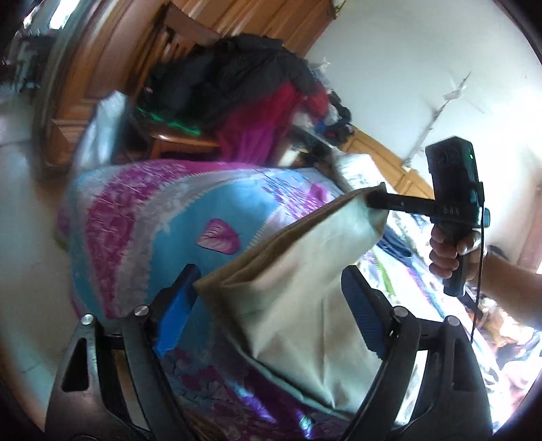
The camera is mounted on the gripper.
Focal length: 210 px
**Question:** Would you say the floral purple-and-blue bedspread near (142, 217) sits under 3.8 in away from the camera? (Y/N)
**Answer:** N.

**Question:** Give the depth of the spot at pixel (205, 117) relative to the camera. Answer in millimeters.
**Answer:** 723 mm.

